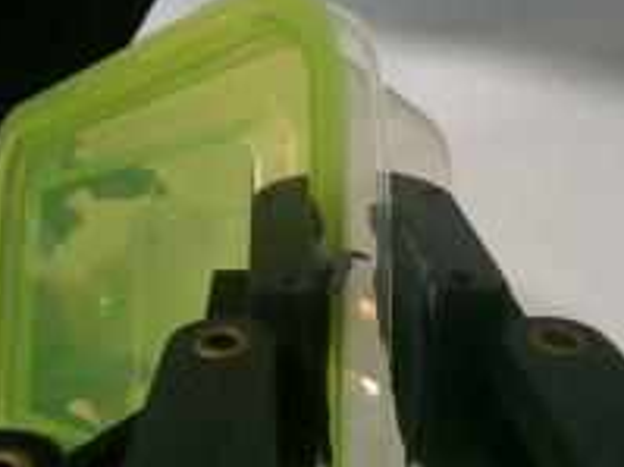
(1) Between the spot at pixel column 581, row 387 and the spot at pixel column 315, row 405, what's the distance, in cm?
Solution: approx. 3.0 centimetres
(2) Give the depth of the spot at pixel column 509, row 205 relative to the camera. (in cm)
Solution: approx. 21.9 centimetres
(3) Find the depth of the spot at pixel column 164, row 23. (in cm)
Solution: approx. 49.3 centimetres
(4) Could you estimate how far the spot at pixel column 581, row 387 is from the camera, in cm?
Solution: approx. 6.5 centimetres
(5) quick q: the spot at pixel column 453, row 139 under 61 centimetres from the cam? Answer yes or no.
Solution: yes
(6) So which is further, the spot at pixel column 315, row 405 or the spot at pixel column 613, row 195?
Solution: the spot at pixel column 613, row 195
(7) I'd like to know the distance between the spot at pixel column 550, row 79 and the spot at pixel column 613, row 195. (in cm)
Solution: approx. 5.0 centimetres
(8) Quick one: depth of the spot at pixel column 550, row 79, in cm?
Solution: approx. 22.4 centimetres
